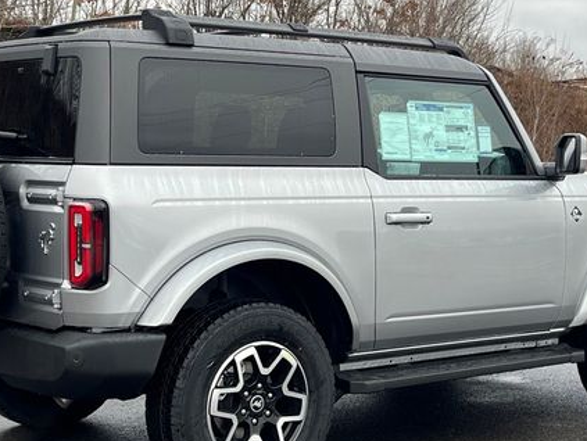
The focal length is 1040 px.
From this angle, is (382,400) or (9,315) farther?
(382,400)

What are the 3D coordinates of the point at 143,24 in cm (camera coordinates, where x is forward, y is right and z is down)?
(462, -66, -87)

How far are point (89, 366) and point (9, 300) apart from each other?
0.59 meters

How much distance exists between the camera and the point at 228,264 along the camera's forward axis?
170 inches

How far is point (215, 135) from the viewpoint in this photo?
4.49 metres

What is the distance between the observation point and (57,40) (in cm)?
438

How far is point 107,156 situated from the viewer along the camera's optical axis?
4117 millimetres

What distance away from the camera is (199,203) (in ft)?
14.1

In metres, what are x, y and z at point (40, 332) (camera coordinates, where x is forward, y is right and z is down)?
(4.23, -1.02, 0.45)

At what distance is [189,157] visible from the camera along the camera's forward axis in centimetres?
435

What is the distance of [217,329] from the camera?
428 cm

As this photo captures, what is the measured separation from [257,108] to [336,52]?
58 centimetres

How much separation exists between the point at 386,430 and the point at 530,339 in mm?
922

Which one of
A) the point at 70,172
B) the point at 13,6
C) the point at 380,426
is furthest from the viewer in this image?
the point at 13,6

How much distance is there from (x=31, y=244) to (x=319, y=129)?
1.41 meters

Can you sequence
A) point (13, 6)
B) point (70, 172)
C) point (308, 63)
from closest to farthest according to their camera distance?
point (70, 172), point (308, 63), point (13, 6)

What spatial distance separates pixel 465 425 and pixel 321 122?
205 cm

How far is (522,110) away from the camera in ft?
73.3

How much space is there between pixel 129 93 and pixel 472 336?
7.18ft

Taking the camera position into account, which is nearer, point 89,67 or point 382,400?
point 89,67

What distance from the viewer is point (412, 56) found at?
5.32m

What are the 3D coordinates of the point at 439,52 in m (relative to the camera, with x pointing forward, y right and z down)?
(5.75, 0.80, -0.93)

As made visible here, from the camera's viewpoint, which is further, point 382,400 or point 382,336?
point 382,400
